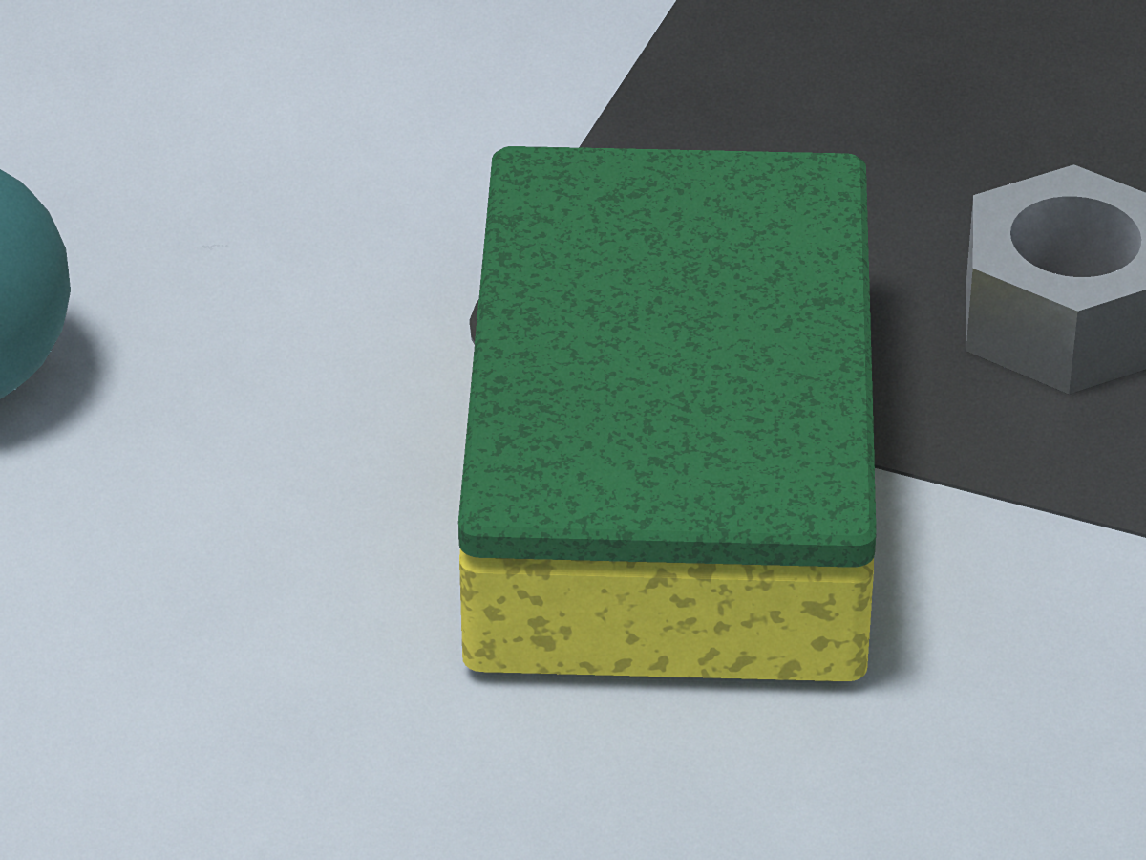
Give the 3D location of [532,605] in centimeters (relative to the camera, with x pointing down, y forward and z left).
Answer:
(2.5, 54.1, 0.6)

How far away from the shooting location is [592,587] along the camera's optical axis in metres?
0.538

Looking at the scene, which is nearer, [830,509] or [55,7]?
[830,509]

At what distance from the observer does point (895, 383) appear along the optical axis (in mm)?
600

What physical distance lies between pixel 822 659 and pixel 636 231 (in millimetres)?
77

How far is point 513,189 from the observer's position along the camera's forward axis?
0.590 metres

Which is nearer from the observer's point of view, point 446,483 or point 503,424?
point 503,424

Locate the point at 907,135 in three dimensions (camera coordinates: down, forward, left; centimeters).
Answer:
(-5.0, 64.9, -5.7)

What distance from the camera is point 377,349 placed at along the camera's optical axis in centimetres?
60.8

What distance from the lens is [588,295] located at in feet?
1.871

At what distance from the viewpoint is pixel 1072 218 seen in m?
0.611

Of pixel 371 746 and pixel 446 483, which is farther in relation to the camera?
pixel 446 483

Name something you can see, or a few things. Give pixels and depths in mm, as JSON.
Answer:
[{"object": "sponge", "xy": [670, 418], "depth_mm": 550}]

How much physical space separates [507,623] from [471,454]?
0.024 meters

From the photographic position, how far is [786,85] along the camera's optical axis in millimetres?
660

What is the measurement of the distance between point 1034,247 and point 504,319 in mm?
97

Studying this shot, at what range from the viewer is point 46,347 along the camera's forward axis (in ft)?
1.923

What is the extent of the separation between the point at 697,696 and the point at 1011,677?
45 millimetres
